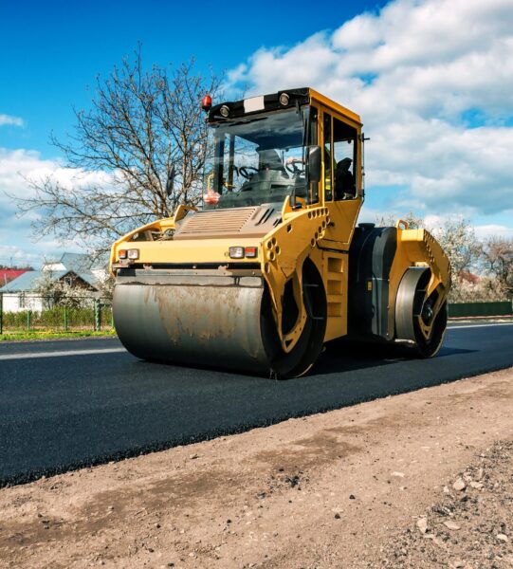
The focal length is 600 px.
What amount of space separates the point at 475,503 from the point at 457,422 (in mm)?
1943

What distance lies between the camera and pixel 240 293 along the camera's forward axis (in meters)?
5.71

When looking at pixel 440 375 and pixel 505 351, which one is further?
pixel 505 351

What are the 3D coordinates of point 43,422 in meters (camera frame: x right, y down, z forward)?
(-1.51, 0.98, 4.24)

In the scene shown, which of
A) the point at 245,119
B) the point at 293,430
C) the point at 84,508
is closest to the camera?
the point at 84,508

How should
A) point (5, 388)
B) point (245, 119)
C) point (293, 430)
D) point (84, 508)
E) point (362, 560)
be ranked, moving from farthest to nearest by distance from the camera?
1. point (245, 119)
2. point (5, 388)
3. point (293, 430)
4. point (84, 508)
5. point (362, 560)

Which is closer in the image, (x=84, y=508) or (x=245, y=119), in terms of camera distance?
(x=84, y=508)

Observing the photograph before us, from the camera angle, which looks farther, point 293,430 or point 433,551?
point 293,430

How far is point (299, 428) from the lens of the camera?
14.7ft

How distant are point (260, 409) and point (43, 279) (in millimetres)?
42886

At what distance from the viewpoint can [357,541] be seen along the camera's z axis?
2.52 meters

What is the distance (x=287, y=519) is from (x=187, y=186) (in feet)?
51.9

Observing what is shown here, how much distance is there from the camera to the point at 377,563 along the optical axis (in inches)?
91.3

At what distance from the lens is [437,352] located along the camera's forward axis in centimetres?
920

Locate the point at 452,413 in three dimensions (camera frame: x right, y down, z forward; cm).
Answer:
(170, 112, 518)

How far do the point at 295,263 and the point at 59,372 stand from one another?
2.80m

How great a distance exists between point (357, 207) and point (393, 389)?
7.73ft

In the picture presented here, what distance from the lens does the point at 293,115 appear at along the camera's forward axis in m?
6.68

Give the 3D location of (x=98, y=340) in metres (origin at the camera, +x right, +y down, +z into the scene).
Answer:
(-3.12, 1.11, 11.79)

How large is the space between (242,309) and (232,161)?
2356 mm

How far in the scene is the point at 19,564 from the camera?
7.40ft

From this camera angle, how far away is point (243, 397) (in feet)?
17.3

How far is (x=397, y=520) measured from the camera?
276cm
